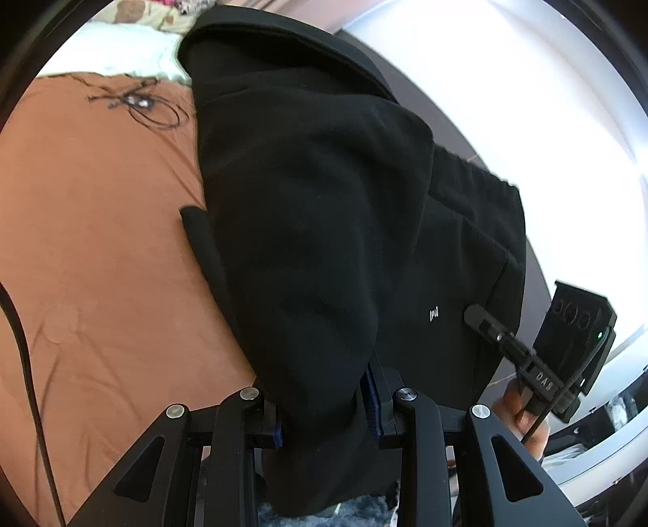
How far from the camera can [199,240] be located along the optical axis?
39.9cm

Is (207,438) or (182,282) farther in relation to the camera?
(182,282)

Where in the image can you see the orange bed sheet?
[101, 243]

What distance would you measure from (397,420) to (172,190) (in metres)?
0.554

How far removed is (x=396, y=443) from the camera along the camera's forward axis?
0.205ft

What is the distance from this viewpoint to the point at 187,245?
41.2cm

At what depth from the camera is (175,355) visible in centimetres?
31.2

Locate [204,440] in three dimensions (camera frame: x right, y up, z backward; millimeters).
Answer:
(-38, -51, -61)

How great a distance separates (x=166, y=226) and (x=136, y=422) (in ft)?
1.121

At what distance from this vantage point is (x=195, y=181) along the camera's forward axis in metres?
0.490

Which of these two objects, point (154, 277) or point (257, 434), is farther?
point (154, 277)

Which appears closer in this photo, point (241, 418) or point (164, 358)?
point (241, 418)

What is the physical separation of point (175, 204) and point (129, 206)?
0.340 ft

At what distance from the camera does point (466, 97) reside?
3.023ft

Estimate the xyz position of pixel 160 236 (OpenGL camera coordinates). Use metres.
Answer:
(-0.297, 0.081, -0.376)

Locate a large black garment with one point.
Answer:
(316,211)

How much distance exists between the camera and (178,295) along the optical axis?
36.1cm

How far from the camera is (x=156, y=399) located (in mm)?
257

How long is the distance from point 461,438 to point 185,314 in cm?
40.1

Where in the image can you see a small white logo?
(433, 315)
